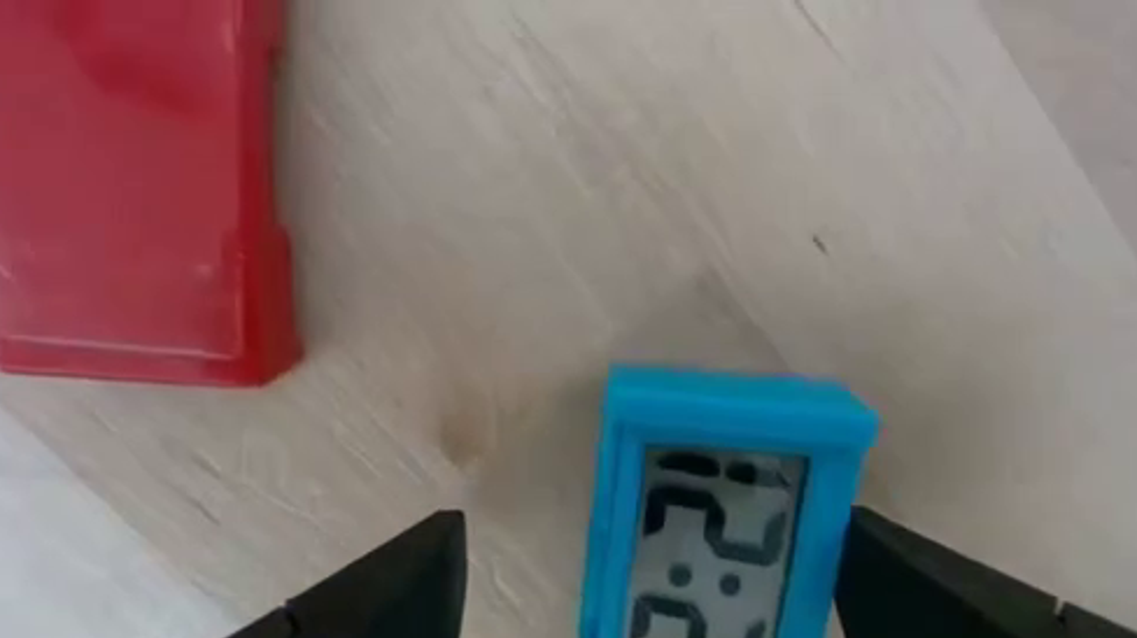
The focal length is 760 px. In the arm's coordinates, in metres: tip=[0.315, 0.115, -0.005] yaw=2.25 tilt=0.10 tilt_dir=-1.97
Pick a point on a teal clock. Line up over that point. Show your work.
Teal clock: at (707, 580)
Spot straight below the gripper: (659, 542)
Gap right in the image ≈ 0.006 m
Gap up in the image ≈ -0.004 m
Image right, in the arm's axes = (cos(yaw), sin(yaw)) = (cos(2.25), sin(2.25)) = (-0.628, 0.778)
Image up, in the arm's axes = (-sin(yaw), cos(yaw)) = (-0.778, -0.628)
Move = gap right * image right + gap up * image up = 0.006 * (-0.628, 0.778) + (-0.004) * (-0.778, -0.628) = (-0.001, 0.007) m
Target = tip + move = (0.315, 0.115) + (-0.001, 0.007) = (0.314, 0.122) m
Length of the move = sqrt((-0.001)^2 + 0.007^2) = 0.007 m
Lined up already (within 0.02 m)? 0.007 < 0.02, so yes
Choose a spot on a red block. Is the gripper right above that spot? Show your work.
Red block: at (133, 189)
Spot straight below the gripper: (659, 542)
Gap right in the image ≈ -0.064 m
Gap up in the image ≈ 0.049 m
Image right, in the arm's axes = (cos(yaw), sin(yaw)) = (cos(2.25), sin(2.25)) = (-0.628, 0.778)
Image up, in the arm's axes = (-sin(yaw), cos(yaw)) = (-0.778, -0.628)
Move = gap right * image right + gap up * image up = -0.064 * (-0.628, 0.778) + 0.049 * (-0.778, -0.628) = (0.002, -0.081) m
Target = tip + move = (0.315, 0.115) + (0.002, -0.081) = (0.317, 0.034) m
Length of the move = sqrt(0.002^2 + (-0.081)^2) = 0.081 m
Lined up (within 0.02 m)? 0.081 >= 0.02, so no
